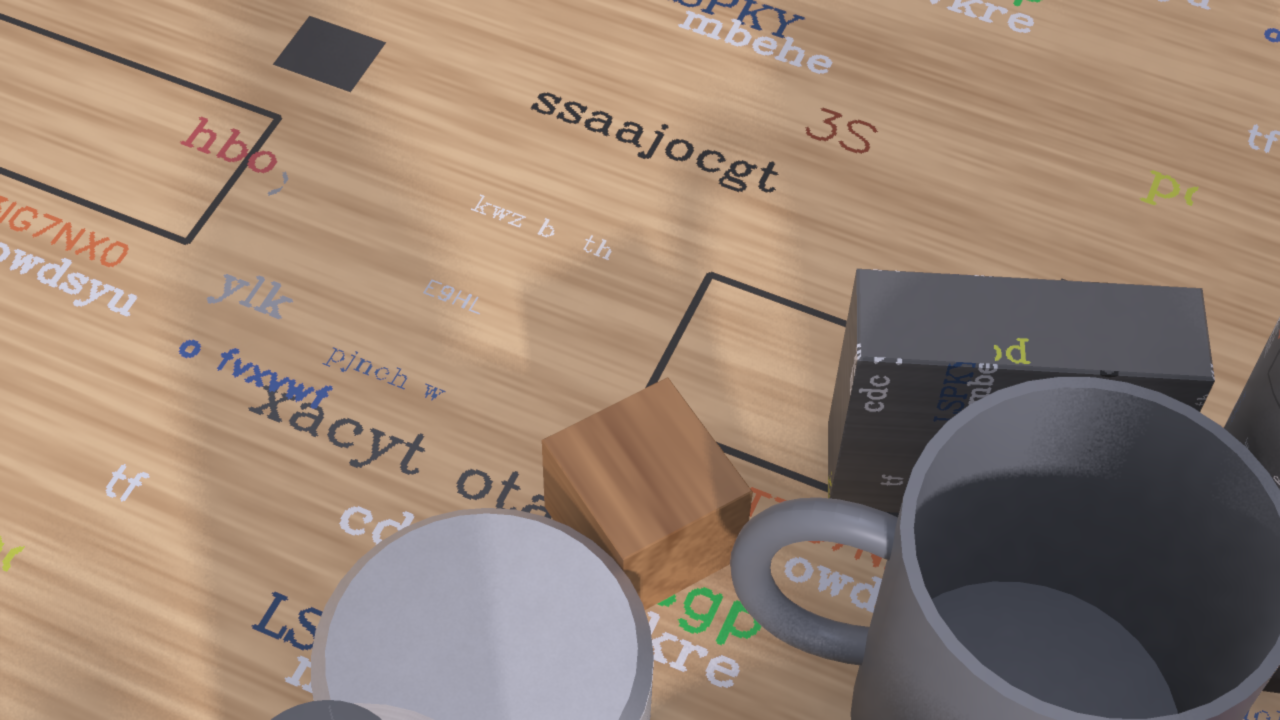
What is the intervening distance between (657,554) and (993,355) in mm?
100

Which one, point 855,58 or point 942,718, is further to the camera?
point 855,58

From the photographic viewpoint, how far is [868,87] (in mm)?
628

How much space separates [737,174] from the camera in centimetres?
60.6

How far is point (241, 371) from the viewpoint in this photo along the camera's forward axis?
1.837 feet

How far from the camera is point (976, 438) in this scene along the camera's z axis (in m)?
0.448

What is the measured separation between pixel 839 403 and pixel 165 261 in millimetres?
212

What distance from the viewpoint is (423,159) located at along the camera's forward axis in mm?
607

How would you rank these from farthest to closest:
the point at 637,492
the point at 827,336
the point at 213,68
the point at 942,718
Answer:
the point at 213,68 > the point at 827,336 > the point at 637,492 > the point at 942,718

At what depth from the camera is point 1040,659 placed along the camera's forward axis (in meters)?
0.508

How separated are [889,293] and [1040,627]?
0.102 metres

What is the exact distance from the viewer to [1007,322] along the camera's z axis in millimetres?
482

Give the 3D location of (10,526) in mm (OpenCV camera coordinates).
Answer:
(-174, 46, 529)

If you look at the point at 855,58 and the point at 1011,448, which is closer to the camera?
the point at 1011,448

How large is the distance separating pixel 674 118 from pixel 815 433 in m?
0.126

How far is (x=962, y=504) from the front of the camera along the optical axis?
18.74 inches

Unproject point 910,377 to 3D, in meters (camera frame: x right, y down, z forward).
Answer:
(0.068, 0.004, 0.481)

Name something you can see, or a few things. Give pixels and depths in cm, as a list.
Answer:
- mug (1051,566): 51.1 cm
